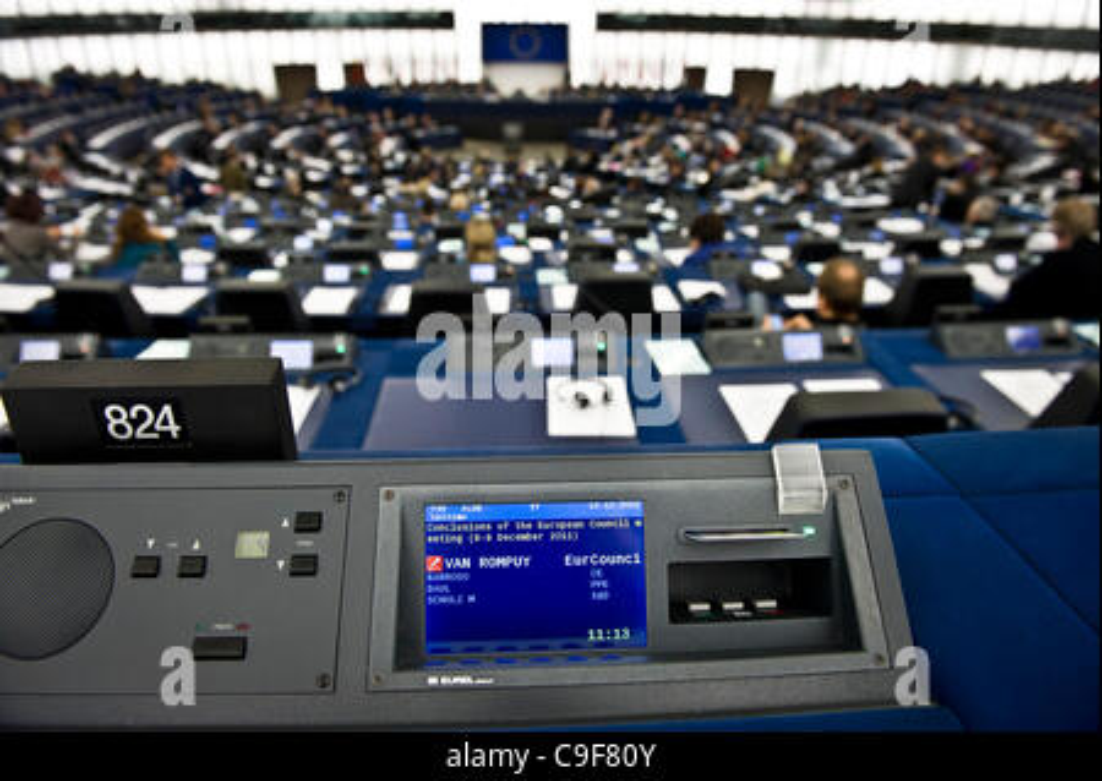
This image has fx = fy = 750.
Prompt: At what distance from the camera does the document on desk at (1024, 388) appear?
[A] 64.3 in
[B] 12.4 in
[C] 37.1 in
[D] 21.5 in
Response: A

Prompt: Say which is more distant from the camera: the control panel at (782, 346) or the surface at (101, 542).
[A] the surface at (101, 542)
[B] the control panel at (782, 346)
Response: B

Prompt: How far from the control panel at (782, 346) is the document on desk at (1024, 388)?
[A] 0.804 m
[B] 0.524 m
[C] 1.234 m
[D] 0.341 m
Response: B

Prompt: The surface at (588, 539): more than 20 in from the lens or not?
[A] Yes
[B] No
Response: A

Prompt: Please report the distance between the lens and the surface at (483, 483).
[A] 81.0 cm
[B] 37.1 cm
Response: A

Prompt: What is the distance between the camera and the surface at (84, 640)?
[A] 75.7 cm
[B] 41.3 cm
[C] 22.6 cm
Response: A

